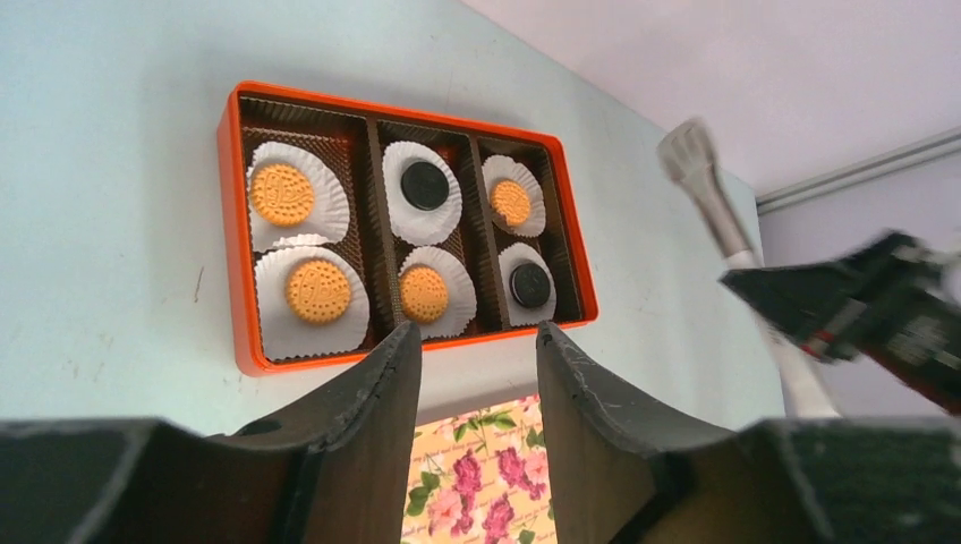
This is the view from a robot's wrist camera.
To line up the gripper with the golden cookie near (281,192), which way, left or right, should the golden cookie be moved in the camera's view?
Answer: right
If a hook dragged the liner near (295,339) horizontally until it reached the nearer side edge of the picture, would it move left or right?
Answer: left
